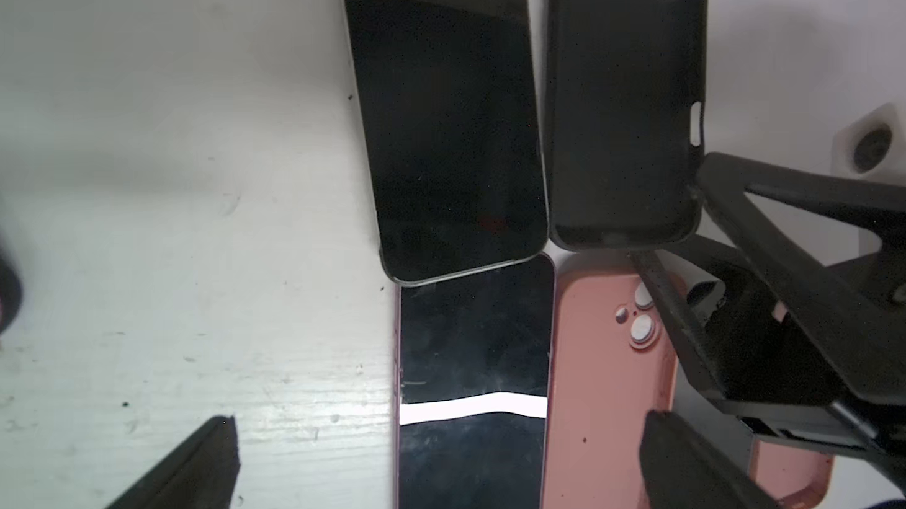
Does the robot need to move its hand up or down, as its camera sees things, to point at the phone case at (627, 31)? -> Up
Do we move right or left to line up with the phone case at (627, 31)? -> Right
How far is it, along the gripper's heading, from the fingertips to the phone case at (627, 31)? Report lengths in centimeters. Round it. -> Approximately 14cm
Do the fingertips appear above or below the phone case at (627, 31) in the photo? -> Below
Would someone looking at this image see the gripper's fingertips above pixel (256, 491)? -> Yes
